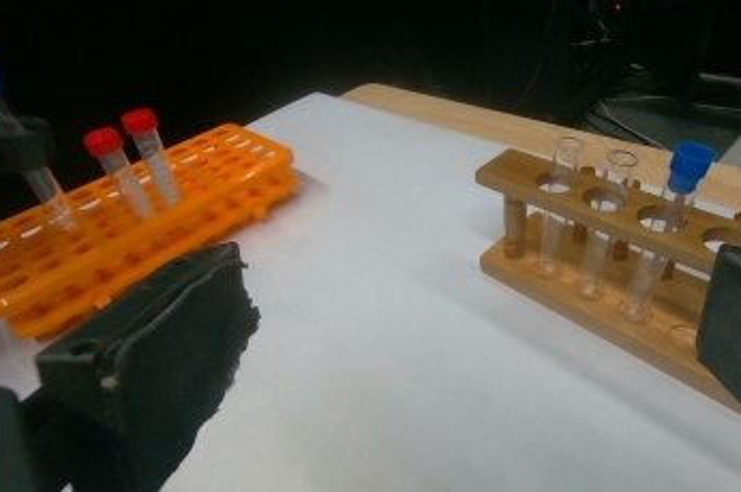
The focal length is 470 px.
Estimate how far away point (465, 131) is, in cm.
55.4
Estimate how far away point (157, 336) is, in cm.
6.3
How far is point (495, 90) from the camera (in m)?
1.63
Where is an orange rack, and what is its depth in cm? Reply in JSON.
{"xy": [50, 272], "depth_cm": 31.7}
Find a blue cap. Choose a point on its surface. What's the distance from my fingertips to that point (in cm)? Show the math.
Where the fingertips would meet: pixel (460, 261), depth ≈ 11.2 cm
Blue cap: pixel (692, 155), depth ≈ 20.3 cm
Forward = object depth - fingertip depth = 20.3 - 11.2 = 9.1 cm
Right of the fingertips ≈ 10.9 cm
Down from the fingertips ≈ -4.1 cm
Total distance = √(forward² + right² + down²) = √(9.1² + 10.9² + (-4.1)²) = 14.8 cm
